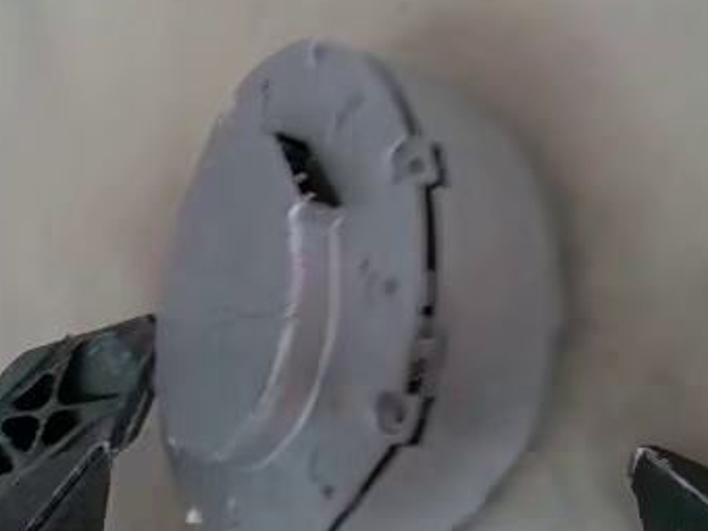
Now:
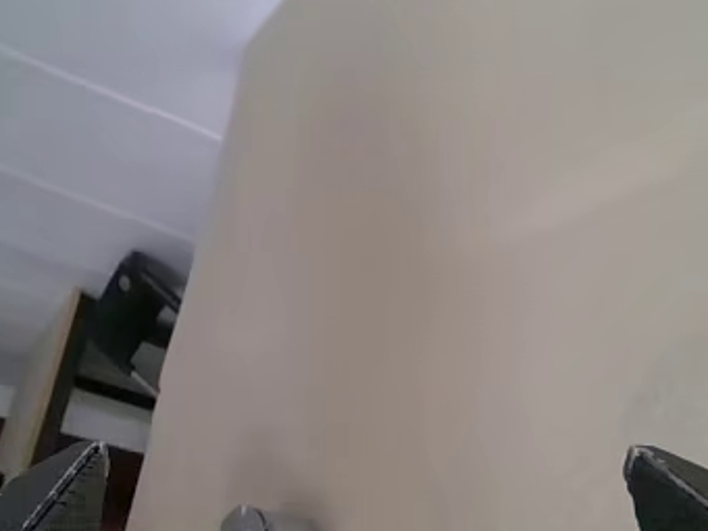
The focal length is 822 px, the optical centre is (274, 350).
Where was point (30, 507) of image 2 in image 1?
on the gripper
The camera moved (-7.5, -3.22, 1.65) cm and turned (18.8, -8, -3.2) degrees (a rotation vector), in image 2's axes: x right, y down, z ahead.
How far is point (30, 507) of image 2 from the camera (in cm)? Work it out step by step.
Same point in image 1: it moves with the camera, so can't triangulate
Estimated depth ≈ 8.6 cm
